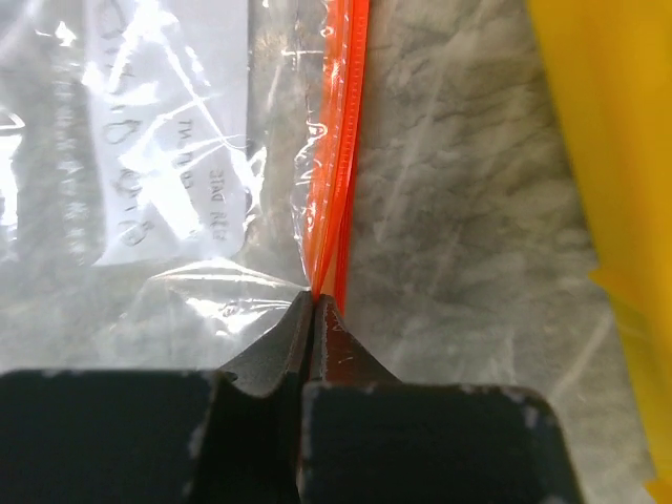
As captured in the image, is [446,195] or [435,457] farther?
[446,195]

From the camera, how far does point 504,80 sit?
0.140 m

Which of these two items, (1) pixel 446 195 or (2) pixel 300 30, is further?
(1) pixel 446 195

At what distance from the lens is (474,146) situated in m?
0.149

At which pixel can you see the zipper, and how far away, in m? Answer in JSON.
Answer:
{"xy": [341, 158], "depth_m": 0.146}

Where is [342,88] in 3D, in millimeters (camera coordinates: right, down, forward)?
(3, -57, 140)

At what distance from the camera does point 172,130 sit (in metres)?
0.146

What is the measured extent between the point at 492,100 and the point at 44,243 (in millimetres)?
179

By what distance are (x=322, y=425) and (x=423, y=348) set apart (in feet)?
0.519

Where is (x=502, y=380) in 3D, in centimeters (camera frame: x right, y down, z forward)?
(7.7, 5.8, 18.8)

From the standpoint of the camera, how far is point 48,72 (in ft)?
0.457

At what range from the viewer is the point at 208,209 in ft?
0.516

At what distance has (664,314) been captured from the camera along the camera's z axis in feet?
0.347

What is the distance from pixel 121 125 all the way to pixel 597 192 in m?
0.164

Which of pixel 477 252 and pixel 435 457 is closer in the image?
pixel 435 457

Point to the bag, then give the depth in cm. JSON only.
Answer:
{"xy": [158, 158], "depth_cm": 15.0}

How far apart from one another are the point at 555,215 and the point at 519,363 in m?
0.070

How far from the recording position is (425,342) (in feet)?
0.592

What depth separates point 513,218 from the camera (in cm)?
15.9
